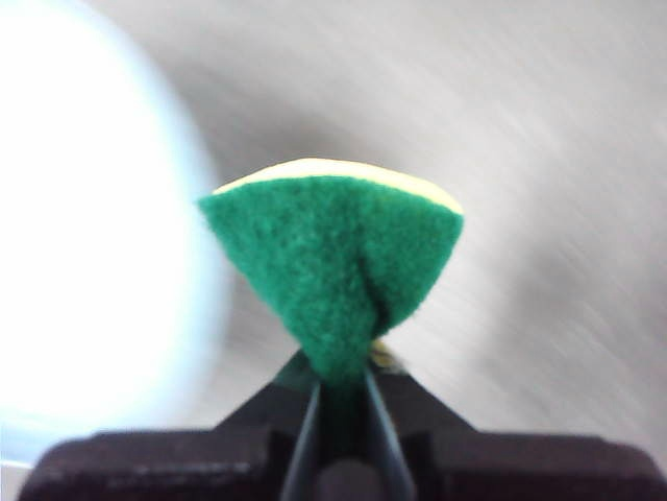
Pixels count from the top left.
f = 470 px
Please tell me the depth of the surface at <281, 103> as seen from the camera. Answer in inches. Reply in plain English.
The range from the camera to the surface at <281, 103> is 13.9 in.
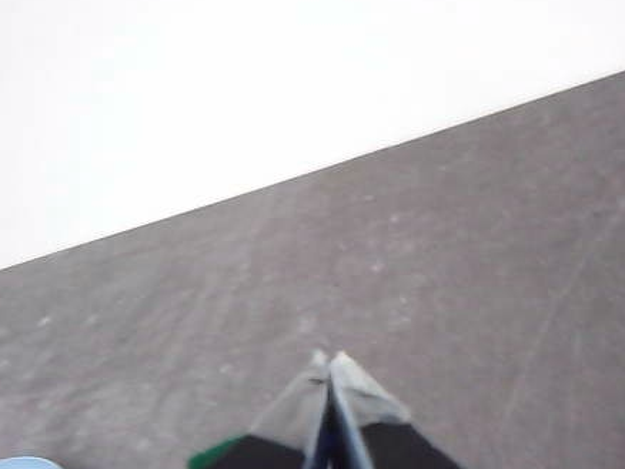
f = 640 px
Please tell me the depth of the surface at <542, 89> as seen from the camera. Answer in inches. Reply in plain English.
The range from the camera to the surface at <542, 89> is 29.5 in.
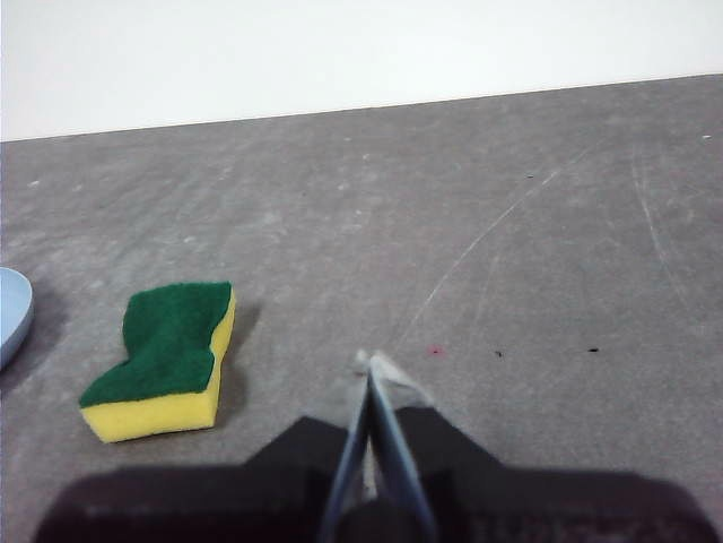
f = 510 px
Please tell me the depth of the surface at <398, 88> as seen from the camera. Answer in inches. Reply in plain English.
The range from the camera to the surface at <398, 88> is 28.9 in.
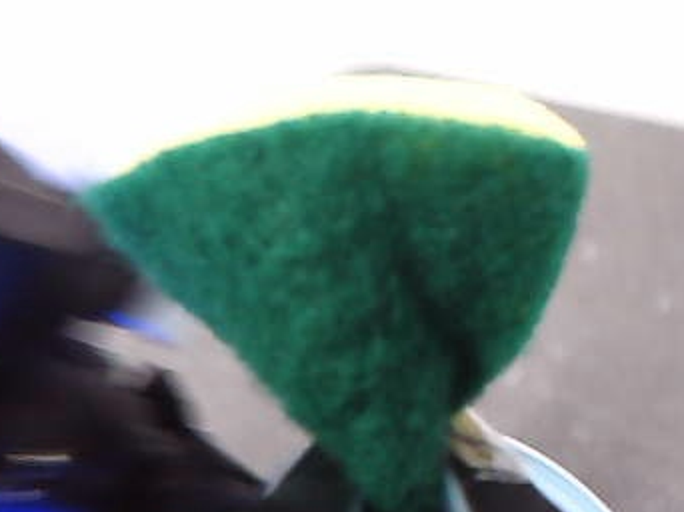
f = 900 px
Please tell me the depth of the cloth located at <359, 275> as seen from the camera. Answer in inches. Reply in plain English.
The range from the camera to the cloth located at <359, 275> is 3.6 in.
